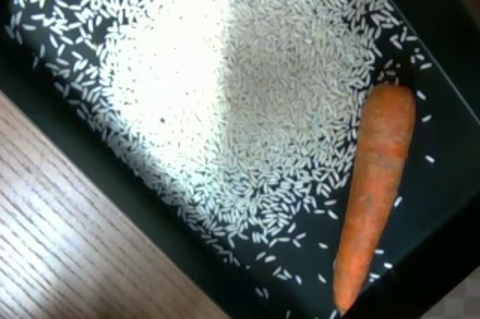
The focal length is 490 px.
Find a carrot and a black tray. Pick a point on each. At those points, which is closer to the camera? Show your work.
Carrot: pixel (372, 196), depth ≈ 26.0 cm
Black tray: pixel (476, 204), depth ≈ 29.1 cm
Compare the depths: 26.0 < 29.1
Answer: carrot
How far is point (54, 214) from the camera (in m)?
0.265
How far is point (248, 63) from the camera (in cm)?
25.9
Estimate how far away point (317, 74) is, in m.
0.265
